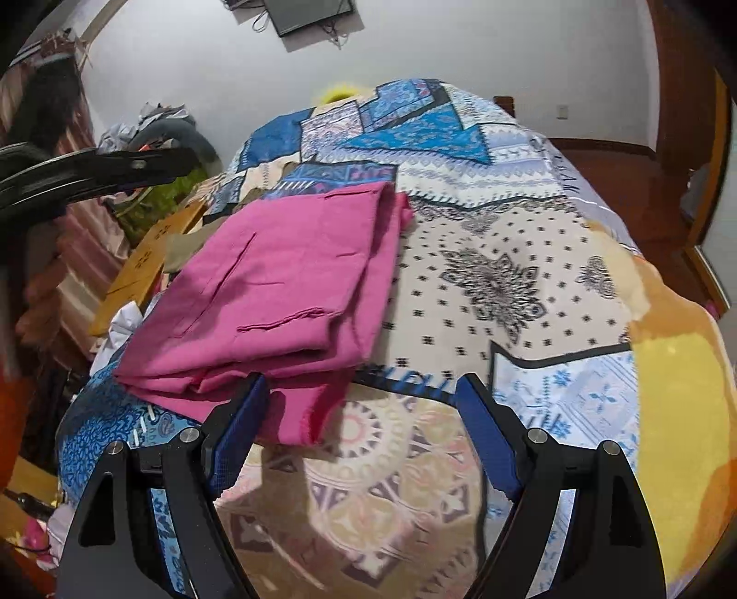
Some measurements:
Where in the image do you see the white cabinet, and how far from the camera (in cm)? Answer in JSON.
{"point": null, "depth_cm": null}
Locate a patchwork bedspread and estimate the distance from the camera (cm). Answer in JSON.
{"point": [506, 257], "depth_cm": 25.3}
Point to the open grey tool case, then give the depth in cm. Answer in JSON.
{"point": null, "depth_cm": null}
